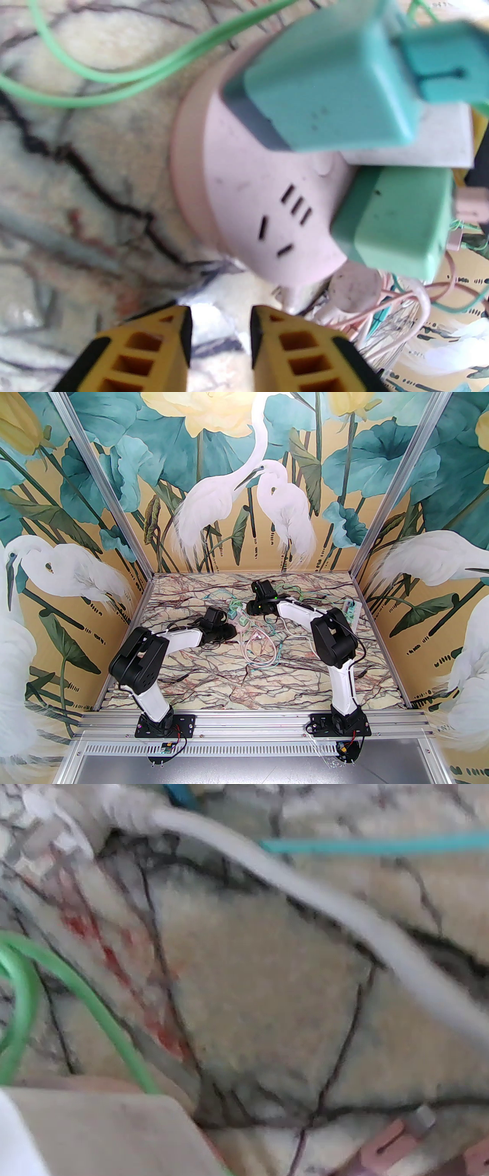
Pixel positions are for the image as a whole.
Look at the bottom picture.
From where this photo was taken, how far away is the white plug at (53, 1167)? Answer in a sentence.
I'd estimate 8.0 cm.
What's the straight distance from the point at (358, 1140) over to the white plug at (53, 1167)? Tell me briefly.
~9.2 cm
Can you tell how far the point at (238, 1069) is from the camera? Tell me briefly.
Roughly 16.3 cm from the viewpoint.
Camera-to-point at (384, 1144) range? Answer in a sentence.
It's roughly 14.7 cm from the lens.
